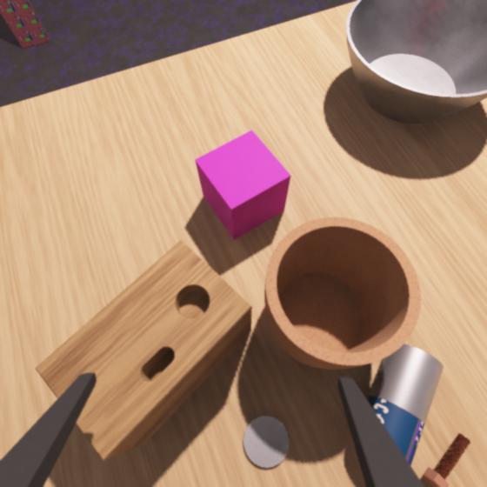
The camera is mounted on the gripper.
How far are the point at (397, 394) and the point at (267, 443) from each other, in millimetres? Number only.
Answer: 67
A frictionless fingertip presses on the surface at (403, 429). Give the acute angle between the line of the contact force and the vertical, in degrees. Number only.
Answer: 7
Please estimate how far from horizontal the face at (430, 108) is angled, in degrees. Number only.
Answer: 66
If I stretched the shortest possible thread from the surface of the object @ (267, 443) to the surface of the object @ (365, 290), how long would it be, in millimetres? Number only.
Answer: 30
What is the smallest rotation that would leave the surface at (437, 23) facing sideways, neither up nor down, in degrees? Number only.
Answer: 27
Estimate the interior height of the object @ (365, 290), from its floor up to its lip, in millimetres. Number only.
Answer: 53
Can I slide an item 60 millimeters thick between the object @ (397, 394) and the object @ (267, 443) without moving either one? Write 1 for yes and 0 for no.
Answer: 0
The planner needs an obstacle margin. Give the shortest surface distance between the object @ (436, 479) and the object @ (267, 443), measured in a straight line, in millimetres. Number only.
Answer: 63
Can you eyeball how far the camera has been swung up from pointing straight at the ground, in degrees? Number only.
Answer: 24
